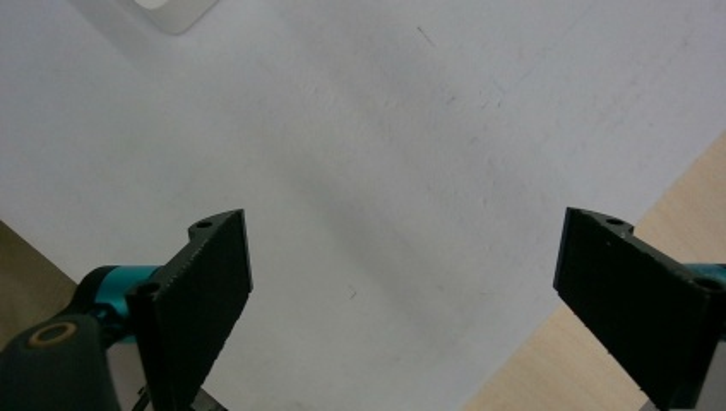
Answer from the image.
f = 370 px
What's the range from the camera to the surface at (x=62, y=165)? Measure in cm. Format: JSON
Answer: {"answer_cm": 19.8}
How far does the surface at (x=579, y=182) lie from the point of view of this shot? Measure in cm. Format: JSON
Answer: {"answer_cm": 23.3}
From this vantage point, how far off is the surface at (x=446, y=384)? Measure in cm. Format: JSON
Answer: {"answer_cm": 23.1}
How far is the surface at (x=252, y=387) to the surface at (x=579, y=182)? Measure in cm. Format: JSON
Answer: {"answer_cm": 23.5}
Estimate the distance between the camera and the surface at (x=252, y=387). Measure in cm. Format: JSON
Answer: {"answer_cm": 21.7}
